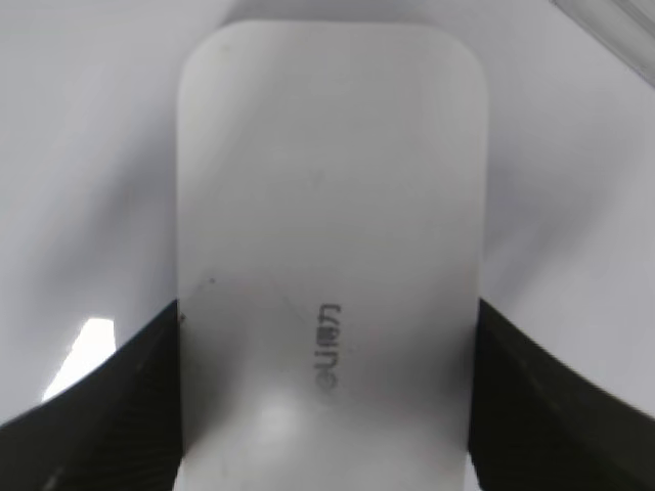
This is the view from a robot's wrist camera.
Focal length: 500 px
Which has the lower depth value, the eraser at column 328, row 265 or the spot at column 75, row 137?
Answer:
The eraser at column 328, row 265.
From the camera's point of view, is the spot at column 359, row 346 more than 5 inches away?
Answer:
Nope.
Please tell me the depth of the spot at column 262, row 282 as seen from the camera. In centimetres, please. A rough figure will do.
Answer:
10 centimetres.
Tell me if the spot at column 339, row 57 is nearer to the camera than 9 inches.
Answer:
Yep.
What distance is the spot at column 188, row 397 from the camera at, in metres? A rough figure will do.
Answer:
0.10 metres.
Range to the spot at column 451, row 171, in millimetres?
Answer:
101 millimetres.
